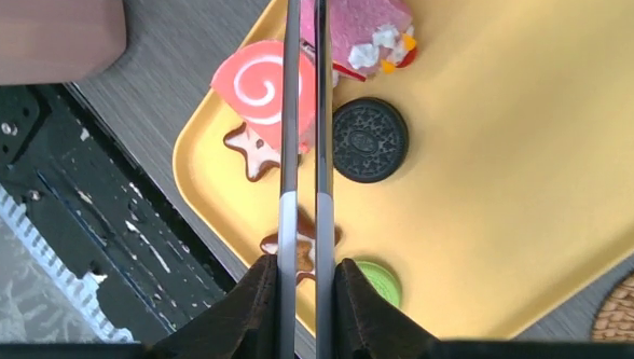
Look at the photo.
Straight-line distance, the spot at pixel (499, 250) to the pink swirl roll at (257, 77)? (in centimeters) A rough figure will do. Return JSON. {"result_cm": 16}
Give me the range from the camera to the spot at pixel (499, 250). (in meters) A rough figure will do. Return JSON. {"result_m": 0.25}
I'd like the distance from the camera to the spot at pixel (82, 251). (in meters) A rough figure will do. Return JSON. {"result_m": 0.36}
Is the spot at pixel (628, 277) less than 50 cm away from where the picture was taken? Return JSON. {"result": true}
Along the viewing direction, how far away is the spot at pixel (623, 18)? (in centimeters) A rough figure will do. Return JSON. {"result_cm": 21}
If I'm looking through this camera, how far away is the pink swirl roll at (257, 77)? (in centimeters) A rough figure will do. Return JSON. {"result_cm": 24}
